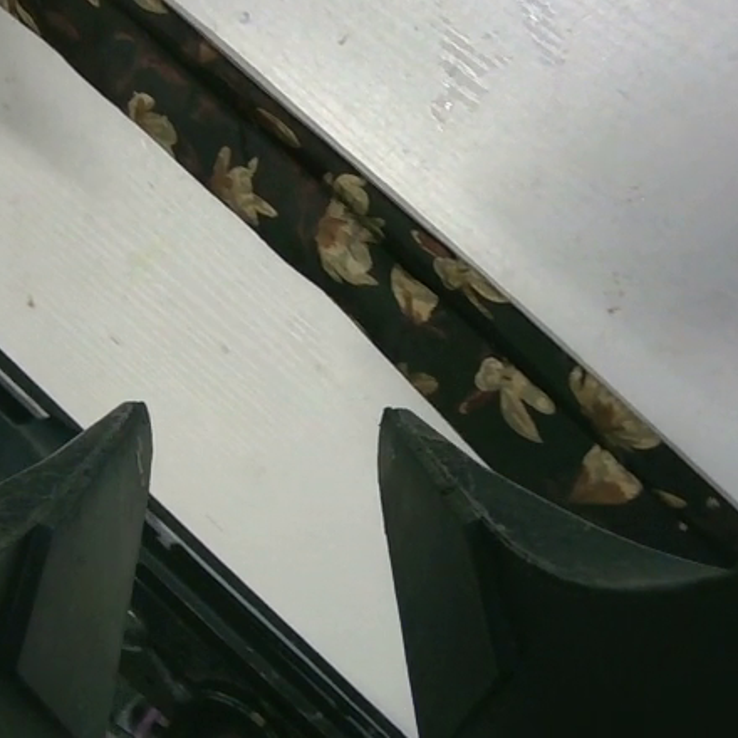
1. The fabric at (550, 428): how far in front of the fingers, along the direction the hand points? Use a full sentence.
In the gripper's forward direction, the gap from the tips to the fabric at (550, 428) measures 2.1in.
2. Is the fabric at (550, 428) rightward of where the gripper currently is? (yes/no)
Yes.
